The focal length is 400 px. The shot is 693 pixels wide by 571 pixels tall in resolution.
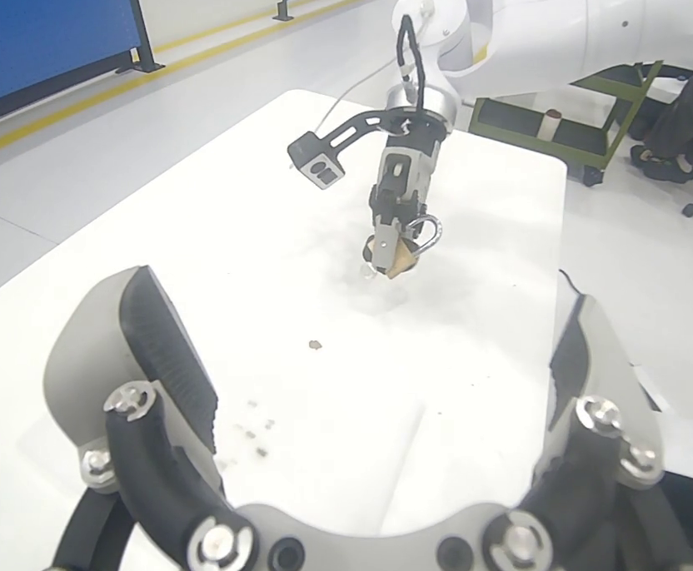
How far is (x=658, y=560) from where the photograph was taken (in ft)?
0.20

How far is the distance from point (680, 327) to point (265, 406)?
4.975 ft

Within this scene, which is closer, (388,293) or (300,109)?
(388,293)

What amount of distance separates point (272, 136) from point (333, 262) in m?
0.33

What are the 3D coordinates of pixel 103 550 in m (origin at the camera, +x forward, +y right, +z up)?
(0.078, -0.046, -0.051)

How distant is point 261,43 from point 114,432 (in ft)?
11.21

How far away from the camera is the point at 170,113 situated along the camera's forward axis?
2.13 metres

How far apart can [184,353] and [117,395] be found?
2.8 centimetres

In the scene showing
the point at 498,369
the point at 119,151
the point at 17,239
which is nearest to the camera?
the point at 498,369

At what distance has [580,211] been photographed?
1.66 m

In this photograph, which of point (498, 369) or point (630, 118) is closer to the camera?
point (498, 369)

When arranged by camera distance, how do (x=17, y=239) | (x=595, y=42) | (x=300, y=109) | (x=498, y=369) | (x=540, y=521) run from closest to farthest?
(x=540, y=521) < (x=595, y=42) < (x=498, y=369) < (x=300, y=109) < (x=17, y=239)

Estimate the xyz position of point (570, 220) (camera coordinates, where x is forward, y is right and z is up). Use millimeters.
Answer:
(1601, 956, 276)

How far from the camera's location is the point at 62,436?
0.35 m

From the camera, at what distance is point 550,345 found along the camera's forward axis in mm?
431

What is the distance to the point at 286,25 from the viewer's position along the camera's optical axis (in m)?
3.27

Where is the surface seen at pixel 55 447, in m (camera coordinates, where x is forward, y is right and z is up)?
(0.340, -0.240, -0.133)

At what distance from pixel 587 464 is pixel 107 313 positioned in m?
0.10

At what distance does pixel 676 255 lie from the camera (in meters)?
1.50

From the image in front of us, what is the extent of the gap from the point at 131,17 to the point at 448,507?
2805 mm

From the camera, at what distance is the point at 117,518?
8.1cm

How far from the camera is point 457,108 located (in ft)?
1.29

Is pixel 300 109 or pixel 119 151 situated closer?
pixel 300 109
